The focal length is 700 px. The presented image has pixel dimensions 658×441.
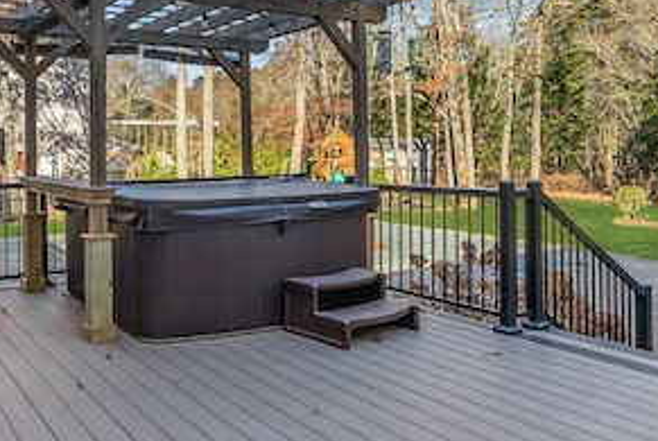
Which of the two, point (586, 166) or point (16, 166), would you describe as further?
point (586, 166)

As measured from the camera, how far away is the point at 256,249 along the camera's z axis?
15.7 feet

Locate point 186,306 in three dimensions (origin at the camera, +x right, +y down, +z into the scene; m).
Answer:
(-0.93, 0.55, 4.52)

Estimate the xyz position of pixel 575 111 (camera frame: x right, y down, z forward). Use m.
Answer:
(7.33, -3.40, 22.64)

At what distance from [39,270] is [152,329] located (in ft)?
6.50

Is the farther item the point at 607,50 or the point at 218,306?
the point at 607,50

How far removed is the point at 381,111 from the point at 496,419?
18489 millimetres

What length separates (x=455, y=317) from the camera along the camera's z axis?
533 cm

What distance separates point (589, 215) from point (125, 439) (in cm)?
1546

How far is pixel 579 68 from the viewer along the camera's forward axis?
878 inches

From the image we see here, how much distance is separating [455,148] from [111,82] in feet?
35.4

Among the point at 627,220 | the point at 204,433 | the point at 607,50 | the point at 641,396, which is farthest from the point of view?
the point at 607,50

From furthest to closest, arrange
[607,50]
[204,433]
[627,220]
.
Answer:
[607,50] → [627,220] → [204,433]

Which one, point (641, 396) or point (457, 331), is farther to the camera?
point (457, 331)

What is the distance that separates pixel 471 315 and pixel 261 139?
47.7 ft

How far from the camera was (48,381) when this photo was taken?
3606 millimetres

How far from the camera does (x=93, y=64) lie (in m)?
4.47

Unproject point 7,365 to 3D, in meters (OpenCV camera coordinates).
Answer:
(-1.82, 0.82, 3.83)

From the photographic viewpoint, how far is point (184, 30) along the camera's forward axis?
22.0ft

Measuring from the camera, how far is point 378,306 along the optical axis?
487cm

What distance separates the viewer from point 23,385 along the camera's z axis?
11.5 ft

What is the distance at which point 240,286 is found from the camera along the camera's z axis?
472cm

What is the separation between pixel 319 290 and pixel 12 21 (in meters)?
3.63
